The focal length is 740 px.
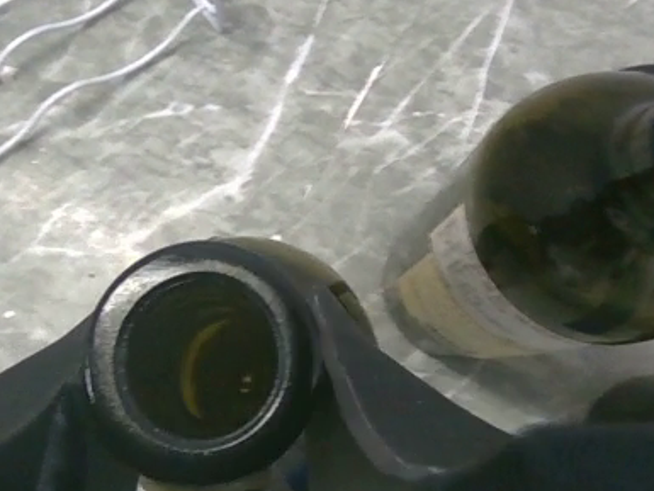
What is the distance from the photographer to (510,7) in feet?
1.378

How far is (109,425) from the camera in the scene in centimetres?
10.0

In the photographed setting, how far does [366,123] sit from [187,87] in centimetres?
10.0

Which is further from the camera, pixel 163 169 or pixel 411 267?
pixel 163 169

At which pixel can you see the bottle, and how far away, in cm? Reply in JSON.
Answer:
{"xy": [279, 389], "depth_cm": 10.7}

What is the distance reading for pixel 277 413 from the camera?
4.15 inches

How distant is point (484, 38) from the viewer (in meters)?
0.416

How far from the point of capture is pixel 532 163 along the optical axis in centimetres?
19.3

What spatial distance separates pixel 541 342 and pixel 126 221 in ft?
0.767

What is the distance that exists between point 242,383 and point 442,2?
35.2 centimetres

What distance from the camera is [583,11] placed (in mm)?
422

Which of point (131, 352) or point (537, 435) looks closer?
point (537, 435)

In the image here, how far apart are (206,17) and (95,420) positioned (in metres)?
0.346

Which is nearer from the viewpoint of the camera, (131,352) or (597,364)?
(131,352)

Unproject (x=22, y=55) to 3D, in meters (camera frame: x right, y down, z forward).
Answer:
(-0.172, -0.108, 0.397)

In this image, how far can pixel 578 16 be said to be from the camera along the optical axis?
422mm

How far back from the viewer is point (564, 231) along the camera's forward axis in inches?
7.43

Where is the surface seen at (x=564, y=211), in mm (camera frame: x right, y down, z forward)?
(58, -9, 187)
